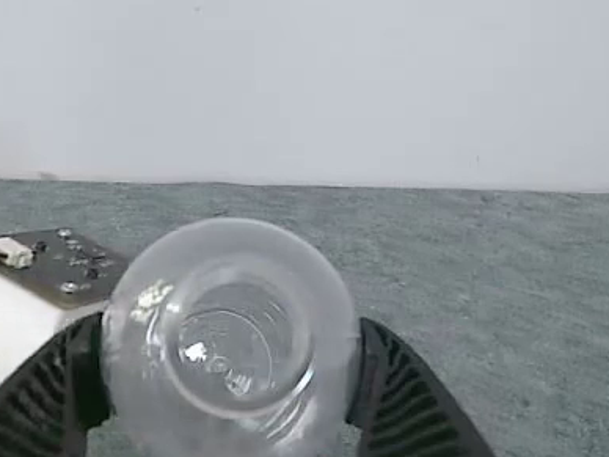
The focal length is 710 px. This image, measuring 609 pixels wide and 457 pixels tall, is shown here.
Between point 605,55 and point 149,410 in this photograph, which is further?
point 605,55

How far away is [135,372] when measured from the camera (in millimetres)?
114

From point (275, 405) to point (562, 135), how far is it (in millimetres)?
518

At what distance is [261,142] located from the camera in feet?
1.757

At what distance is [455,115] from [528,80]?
5.7 cm

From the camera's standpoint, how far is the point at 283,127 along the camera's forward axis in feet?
1.745

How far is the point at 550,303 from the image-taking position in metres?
0.463

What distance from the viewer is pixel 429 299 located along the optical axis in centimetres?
45.2

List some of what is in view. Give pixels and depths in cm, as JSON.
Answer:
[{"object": "bare bottle", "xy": [226, 325], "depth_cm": 11.7}]

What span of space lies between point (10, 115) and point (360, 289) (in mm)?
275

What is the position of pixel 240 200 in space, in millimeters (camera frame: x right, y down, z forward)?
(-47, -21, 522)

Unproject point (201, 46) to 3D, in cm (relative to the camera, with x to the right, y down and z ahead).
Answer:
(-7.1, -12.7, 48.3)

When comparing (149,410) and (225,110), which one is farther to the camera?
(225,110)

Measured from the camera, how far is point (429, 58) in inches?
20.36

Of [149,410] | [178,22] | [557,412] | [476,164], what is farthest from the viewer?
[476,164]

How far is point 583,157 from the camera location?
59.5 cm

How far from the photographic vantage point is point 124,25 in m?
0.465

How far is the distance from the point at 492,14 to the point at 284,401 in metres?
0.449
